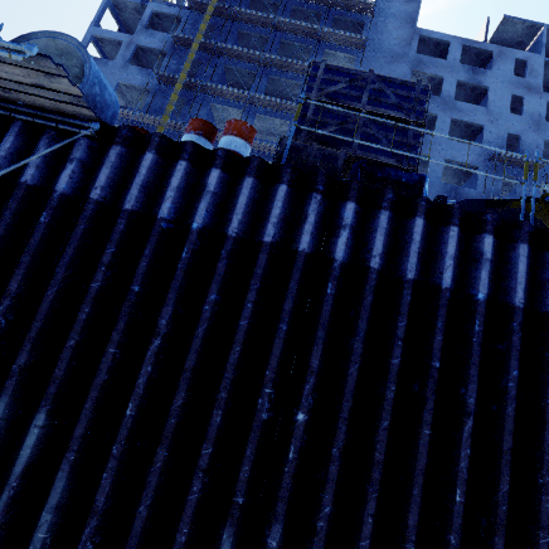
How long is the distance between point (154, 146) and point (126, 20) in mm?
41791

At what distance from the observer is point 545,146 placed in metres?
32.5

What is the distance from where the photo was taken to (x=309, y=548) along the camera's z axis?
4828 millimetres

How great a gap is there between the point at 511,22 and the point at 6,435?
46495mm

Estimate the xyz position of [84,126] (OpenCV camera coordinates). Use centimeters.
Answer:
(-277, -221, 605)

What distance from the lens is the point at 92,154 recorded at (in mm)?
6041

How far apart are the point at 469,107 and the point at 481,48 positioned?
6652 millimetres

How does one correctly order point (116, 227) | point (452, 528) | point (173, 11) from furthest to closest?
point (173, 11)
point (116, 227)
point (452, 528)

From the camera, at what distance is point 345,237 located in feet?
18.0

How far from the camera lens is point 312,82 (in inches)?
279

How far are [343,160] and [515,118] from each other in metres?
33.6

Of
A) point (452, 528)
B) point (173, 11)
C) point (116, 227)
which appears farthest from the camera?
point (173, 11)

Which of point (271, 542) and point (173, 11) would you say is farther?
point (173, 11)

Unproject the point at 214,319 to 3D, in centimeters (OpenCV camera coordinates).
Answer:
(-75, 55, 542)

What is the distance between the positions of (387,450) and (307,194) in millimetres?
3459

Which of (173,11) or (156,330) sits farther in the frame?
(173,11)

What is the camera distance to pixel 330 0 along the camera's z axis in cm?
3380

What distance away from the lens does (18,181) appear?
600 cm

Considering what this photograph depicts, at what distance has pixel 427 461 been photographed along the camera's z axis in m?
4.91

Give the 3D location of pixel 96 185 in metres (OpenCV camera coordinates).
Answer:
(-2.48, -1.27, 5.83)

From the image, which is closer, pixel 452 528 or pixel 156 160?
pixel 452 528

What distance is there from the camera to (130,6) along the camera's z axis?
36521mm

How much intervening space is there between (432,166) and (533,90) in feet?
40.7
